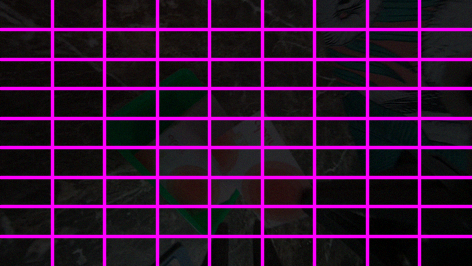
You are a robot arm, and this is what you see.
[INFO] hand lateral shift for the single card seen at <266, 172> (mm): right 18
